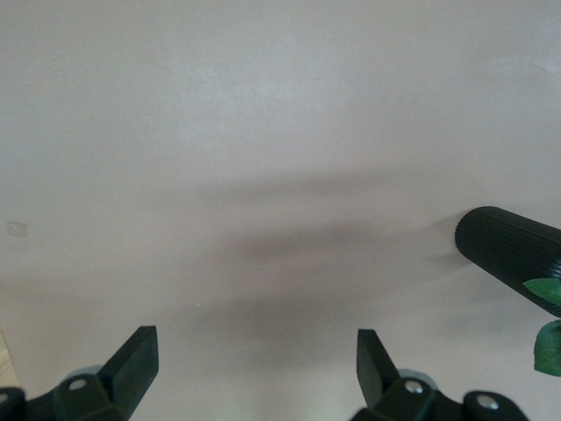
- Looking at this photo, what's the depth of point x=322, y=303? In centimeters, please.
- Approx. 57.2 centimeters.
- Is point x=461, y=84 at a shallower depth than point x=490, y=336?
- Yep.
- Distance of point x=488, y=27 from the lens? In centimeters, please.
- Approx. 48.3 centimeters.
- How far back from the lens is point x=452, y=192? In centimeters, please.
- Approx. 53.7 centimeters.
